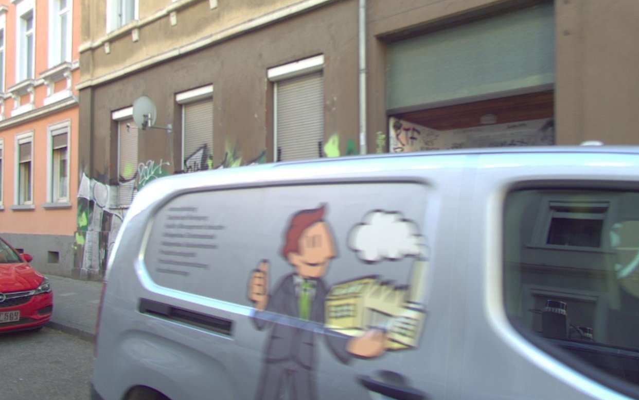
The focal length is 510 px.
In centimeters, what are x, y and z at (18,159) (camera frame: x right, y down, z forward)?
(-867, -114, 1441)

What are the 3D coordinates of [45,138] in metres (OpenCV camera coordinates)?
(-7.18, -1.56, 13.15)

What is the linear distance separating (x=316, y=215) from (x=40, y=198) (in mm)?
13641

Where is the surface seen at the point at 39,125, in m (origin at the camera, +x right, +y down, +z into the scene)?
(-7.46, -1.93, 13.40)

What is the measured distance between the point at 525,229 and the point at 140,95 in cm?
900

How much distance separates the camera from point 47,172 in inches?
514

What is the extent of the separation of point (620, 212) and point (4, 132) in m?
17.1

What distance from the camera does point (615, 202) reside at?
132cm

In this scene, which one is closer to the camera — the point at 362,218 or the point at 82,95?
the point at 362,218

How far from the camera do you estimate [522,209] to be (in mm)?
1321

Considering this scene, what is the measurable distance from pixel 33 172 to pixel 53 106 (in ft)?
6.92

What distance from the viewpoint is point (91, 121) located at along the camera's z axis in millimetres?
11570

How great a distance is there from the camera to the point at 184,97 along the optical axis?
9.45m

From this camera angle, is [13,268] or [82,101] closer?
[13,268]

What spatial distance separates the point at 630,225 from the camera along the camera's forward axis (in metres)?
1.24

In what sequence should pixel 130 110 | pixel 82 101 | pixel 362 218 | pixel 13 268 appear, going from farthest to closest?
1. pixel 82 101
2. pixel 130 110
3. pixel 13 268
4. pixel 362 218

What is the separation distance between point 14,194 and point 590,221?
53.1 ft

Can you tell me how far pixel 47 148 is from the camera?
1308 centimetres

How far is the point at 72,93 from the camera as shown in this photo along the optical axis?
40.4ft

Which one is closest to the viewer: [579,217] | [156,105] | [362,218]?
[579,217]

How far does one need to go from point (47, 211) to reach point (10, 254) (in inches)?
236

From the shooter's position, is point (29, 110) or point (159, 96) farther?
point (29, 110)

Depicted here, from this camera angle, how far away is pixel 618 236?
4.29 feet
